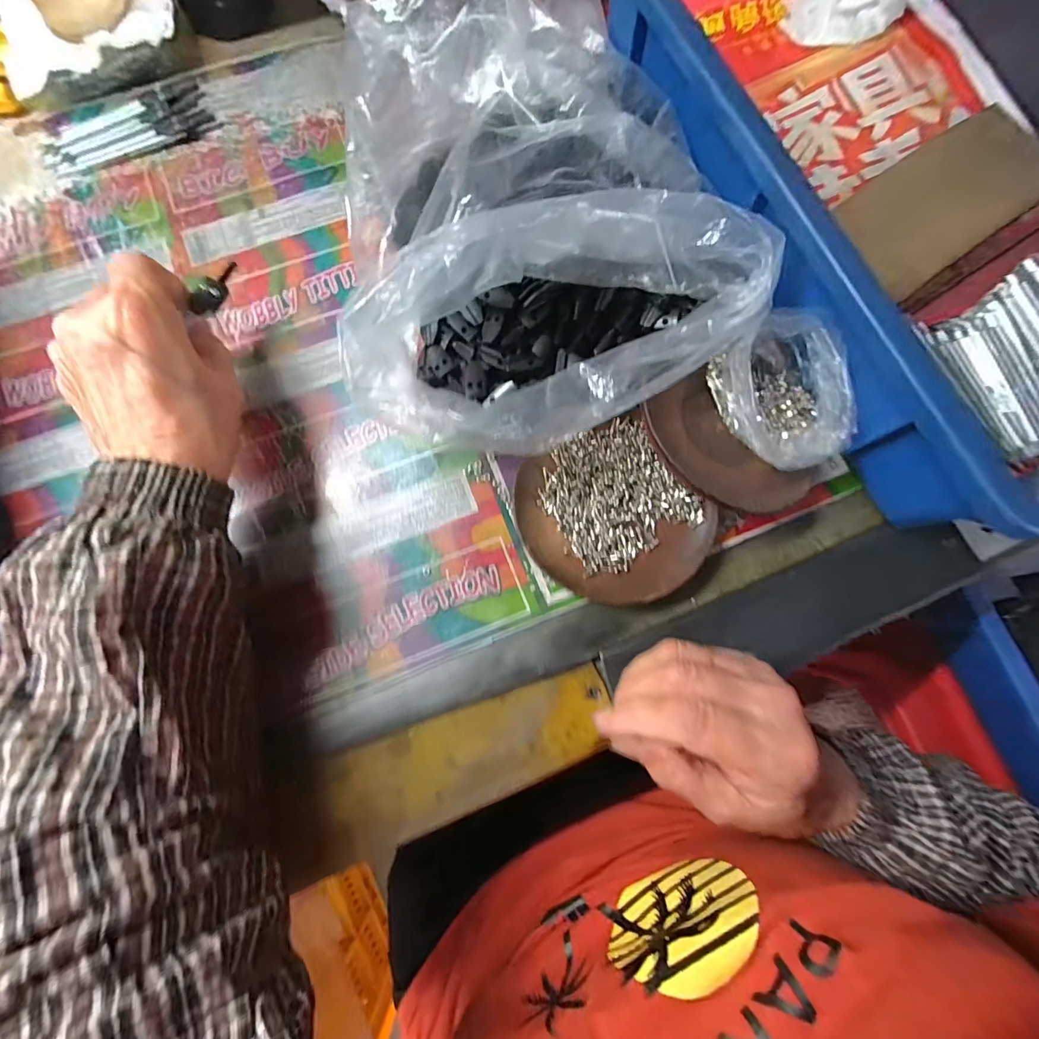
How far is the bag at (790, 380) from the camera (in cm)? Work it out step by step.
Edge pixels: (780, 309), (780, 470)
Physical span ≈ 9.3 cm
Apparent span = 470 − 309 = 161 px
Focal length ≈ 450 px
Depth = focal length × physical span ÷ apparent span = 450 × 9.3 ÷ 161 = 26.0 cm
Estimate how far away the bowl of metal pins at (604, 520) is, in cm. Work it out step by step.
Edge pixels: (555, 447), (671, 594)
Physical span ≈ 11.0 cm
Apparent span = √((671 − 555)² + (594 − 447)²) = 187 px
Depth = focal length × physical span ÷ apparent span = 450 × 11.0 ÷ 187 = 26.5 cm
